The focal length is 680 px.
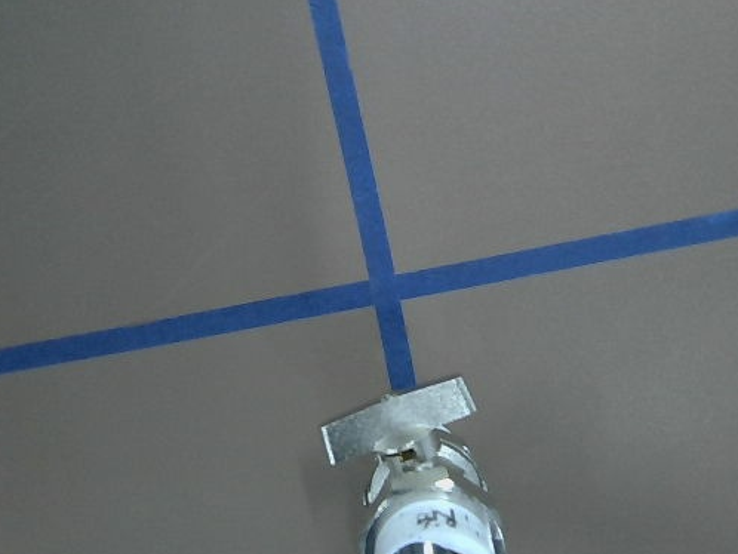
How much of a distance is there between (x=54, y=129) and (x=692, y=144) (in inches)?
9.32

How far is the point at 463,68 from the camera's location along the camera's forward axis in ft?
0.82

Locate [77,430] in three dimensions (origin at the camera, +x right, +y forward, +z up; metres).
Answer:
(-0.115, 0.269, -0.060)

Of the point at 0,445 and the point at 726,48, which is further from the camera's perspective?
the point at 0,445

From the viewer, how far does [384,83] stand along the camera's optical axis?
25.1 cm

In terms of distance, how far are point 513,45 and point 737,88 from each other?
0.08 metres

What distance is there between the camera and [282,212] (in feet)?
0.84

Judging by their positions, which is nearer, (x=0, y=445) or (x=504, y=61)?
(x=504, y=61)

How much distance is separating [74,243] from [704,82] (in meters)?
0.24

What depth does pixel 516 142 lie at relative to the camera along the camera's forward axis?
9.91 inches

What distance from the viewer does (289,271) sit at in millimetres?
259

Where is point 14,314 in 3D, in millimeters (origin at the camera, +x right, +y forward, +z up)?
(-138, 265, -15)

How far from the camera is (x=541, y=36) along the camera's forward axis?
0.25m

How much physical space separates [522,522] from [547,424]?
1.59 inches

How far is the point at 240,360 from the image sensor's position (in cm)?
26.4

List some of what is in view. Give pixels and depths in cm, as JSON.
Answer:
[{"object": "blue tape crossing", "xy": [381, 288], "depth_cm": 25.9}]

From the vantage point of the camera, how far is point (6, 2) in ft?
0.83
